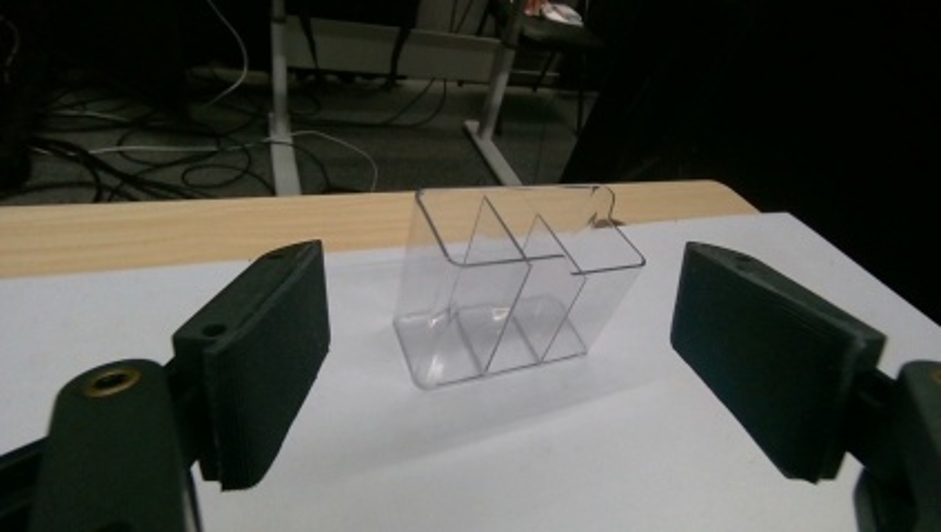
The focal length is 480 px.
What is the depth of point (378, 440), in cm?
25.7
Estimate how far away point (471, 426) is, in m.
0.275
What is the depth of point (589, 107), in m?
2.313
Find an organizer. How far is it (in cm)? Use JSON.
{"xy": [524, 264], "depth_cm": 24.2}
